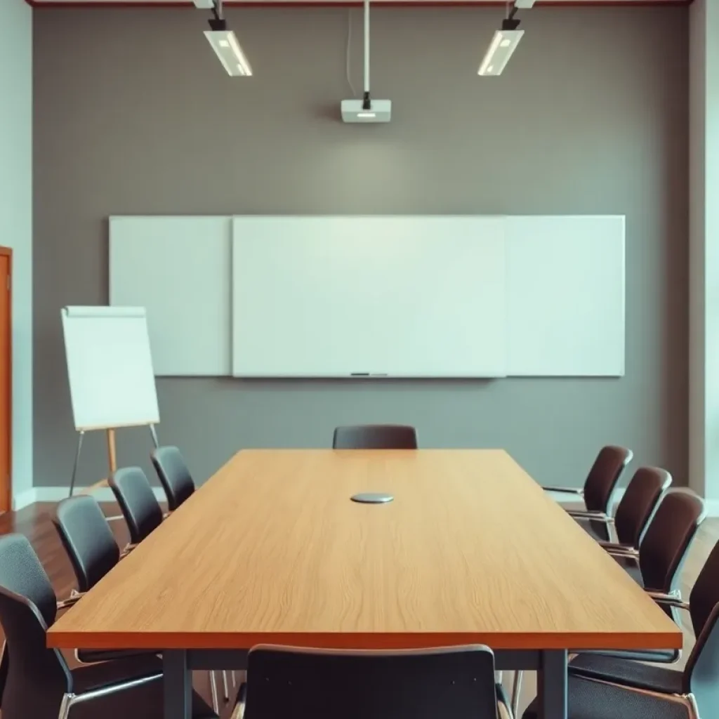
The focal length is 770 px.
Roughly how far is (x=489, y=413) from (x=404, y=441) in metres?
1.96

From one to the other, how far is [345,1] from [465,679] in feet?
20.0

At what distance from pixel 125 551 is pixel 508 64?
523 cm

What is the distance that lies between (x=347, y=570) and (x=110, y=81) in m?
5.64

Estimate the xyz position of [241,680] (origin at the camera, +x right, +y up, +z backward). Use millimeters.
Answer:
(-509, -1379, -3320)

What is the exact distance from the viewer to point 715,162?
20.1 feet

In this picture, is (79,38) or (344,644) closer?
(344,644)

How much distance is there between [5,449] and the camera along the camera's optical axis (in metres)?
6.16

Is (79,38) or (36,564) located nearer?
(36,564)

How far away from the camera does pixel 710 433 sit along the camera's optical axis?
612 cm

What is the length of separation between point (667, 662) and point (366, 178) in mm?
4854

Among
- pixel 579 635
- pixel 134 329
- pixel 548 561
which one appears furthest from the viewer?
pixel 134 329

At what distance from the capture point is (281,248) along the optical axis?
6.43 metres

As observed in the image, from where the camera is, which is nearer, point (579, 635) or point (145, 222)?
point (579, 635)

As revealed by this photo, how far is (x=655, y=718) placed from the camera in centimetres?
209

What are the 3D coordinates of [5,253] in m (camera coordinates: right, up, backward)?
(-2.79, 0.83, -6.09)

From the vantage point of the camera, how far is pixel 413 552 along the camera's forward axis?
2.37 meters

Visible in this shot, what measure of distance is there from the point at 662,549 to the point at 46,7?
21.0ft

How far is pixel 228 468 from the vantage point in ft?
12.5

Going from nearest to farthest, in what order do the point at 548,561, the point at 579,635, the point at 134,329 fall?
the point at 579,635
the point at 548,561
the point at 134,329

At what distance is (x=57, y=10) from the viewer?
21.3 feet

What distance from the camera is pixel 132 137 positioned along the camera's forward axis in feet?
21.4

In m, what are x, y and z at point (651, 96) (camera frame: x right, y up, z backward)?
(2.43, 2.19, -6.44)
